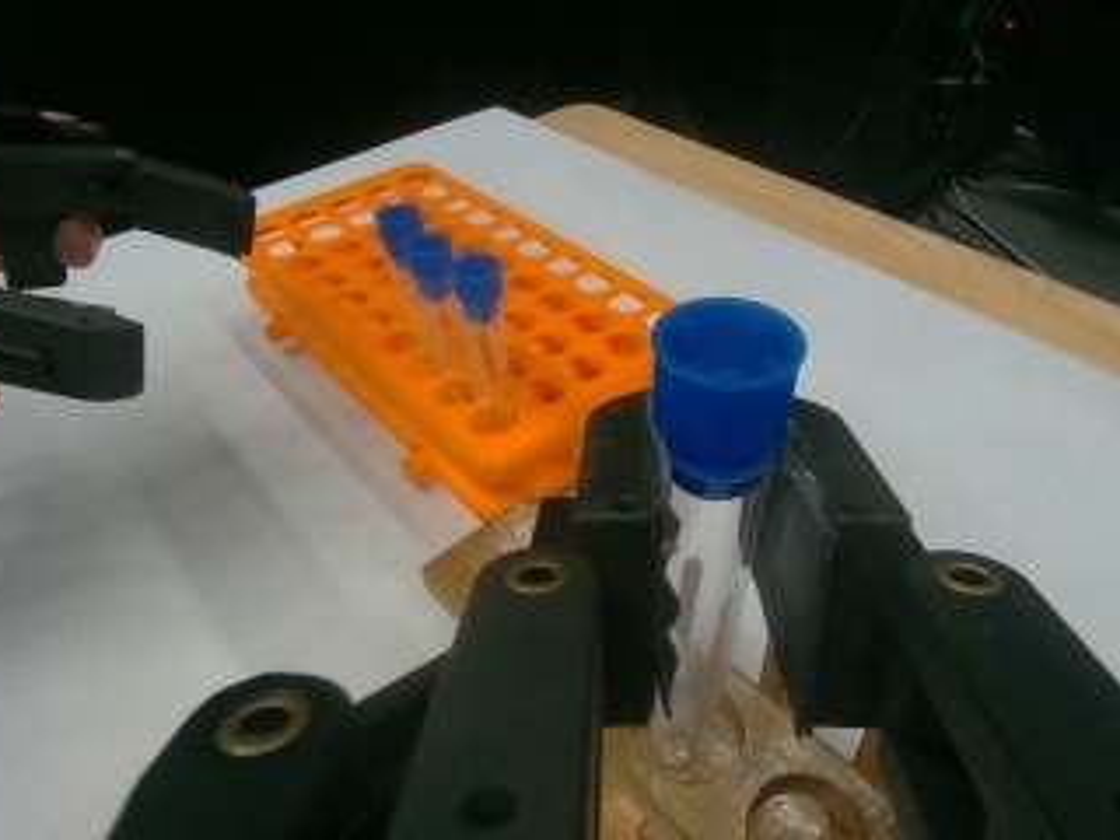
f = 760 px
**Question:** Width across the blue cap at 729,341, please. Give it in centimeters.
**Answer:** I'd say 1.3cm.

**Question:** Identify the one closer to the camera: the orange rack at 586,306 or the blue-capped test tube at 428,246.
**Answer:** I'd say the blue-capped test tube.

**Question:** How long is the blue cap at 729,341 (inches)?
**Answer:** It comes to about 0.8in.

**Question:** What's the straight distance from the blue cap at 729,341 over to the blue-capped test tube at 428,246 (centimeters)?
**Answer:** roughly 20.6cm

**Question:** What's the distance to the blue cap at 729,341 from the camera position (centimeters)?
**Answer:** Roughly 7.2cm from the viewpoint.

